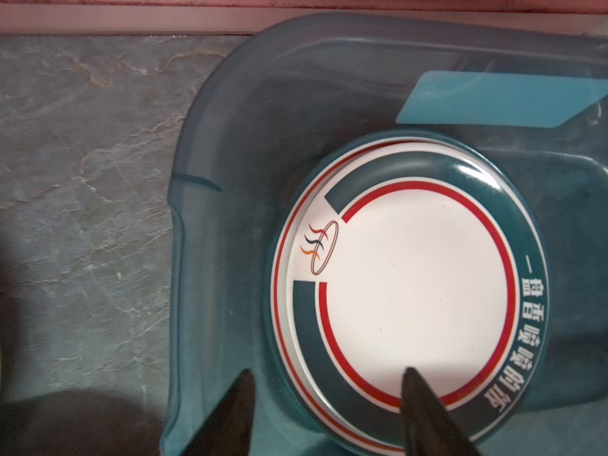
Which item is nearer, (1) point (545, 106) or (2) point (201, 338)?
(2) point (201, 338)

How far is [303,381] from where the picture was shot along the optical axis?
0.568 feet

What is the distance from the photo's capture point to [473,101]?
0.564 feet

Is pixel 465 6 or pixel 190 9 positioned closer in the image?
pixel 190 9

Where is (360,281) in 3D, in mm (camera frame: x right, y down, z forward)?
(39, 33, 193)

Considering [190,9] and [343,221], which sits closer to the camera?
[343,221]

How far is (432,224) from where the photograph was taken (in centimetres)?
20.0

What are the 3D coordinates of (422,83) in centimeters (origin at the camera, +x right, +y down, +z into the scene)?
(6.7, -7.5, 15.6)

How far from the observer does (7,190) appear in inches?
7.53

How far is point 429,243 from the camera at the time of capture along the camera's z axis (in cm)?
19.9

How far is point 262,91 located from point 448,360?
194 millimetres

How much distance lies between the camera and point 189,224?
0.117 m

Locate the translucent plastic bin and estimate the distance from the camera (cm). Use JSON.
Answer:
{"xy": [220, 107], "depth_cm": 12.4}

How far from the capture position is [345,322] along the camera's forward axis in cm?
18.7

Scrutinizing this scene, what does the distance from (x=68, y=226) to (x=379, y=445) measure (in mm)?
231

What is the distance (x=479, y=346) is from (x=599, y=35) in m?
0.325

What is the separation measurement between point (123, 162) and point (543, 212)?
0.319 metres

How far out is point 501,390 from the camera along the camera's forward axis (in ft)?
0.607
